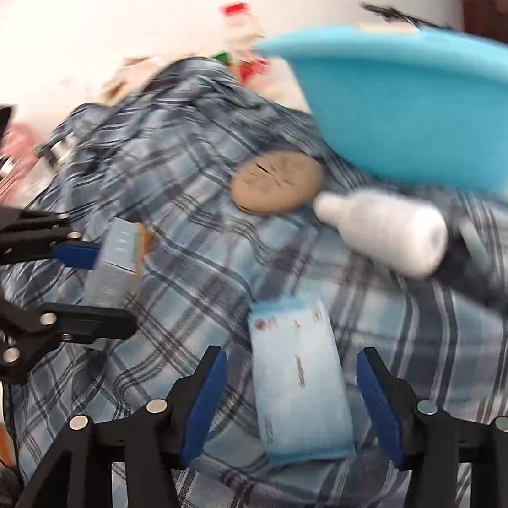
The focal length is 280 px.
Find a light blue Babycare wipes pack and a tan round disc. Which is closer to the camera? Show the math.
Light blue Babycare wipes pack: pixel (304, 417), depth ≈ 11.5 cm
Tan round disc: pixel (276, 182), depth ≈ 22.4 cm
Comparison: 11.5 < 22.4
Closer to the camera: light blue Babycare wipes pack
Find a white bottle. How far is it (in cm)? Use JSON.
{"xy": [403, 234], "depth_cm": 12.8}
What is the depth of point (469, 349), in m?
0.119
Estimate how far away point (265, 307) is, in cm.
15.3
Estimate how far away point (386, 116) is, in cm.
14.0
